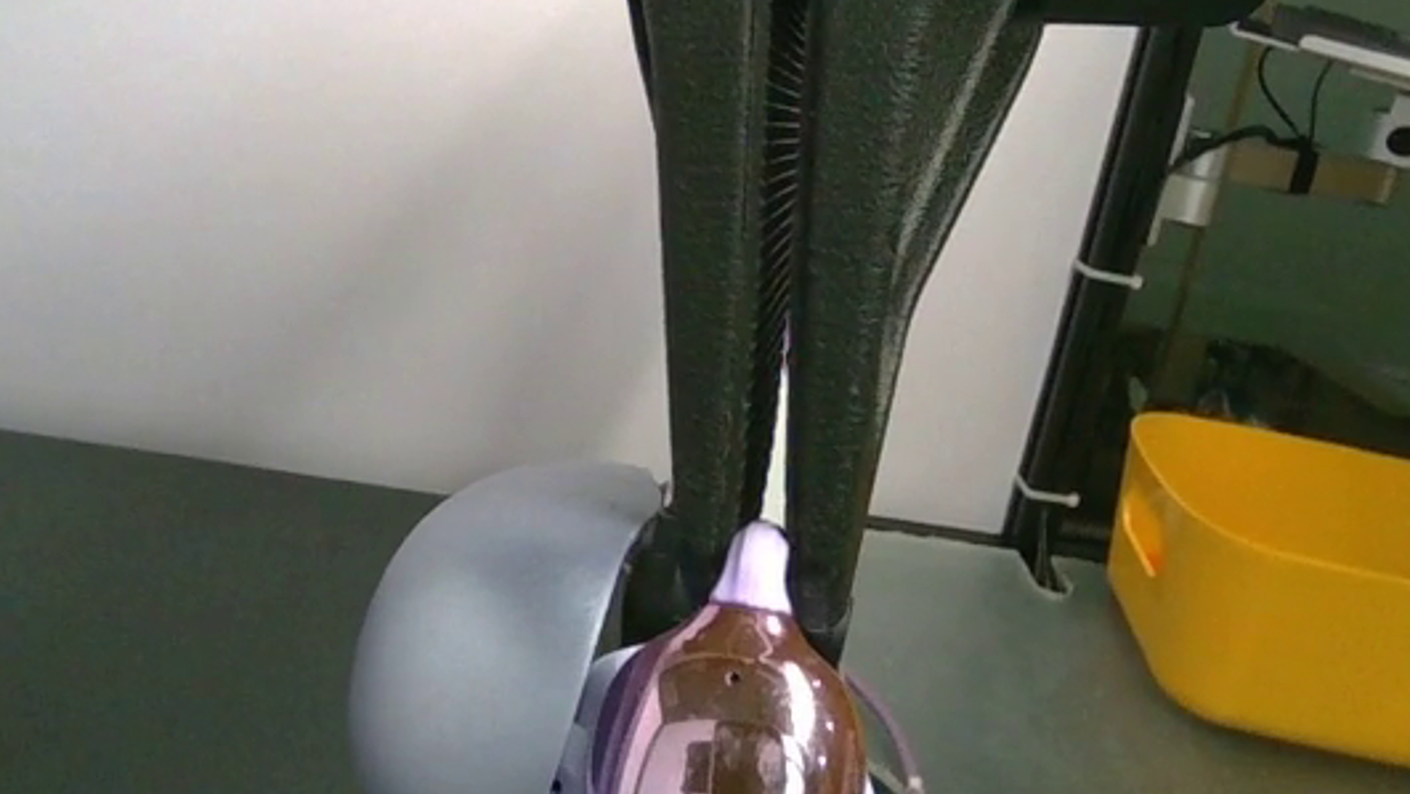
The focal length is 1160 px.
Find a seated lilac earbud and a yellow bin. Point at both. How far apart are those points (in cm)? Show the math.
Seated lilac earbud: pixel (728, 750), depth ≈ 7.3 cm
Yellow bin: pixel (1352, 585), depth ≈ 59.8 cm
Gap across the image ≈ 36.1 cm
Depth gap = 59.8 - 7.3 = 52.5 cm
Distance = √(gap across the image² + depth gap²) = √(36.1² + 52.5²) = 63.7 cm
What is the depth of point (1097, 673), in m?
0.689
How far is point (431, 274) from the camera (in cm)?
76.2
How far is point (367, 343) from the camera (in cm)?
77.1
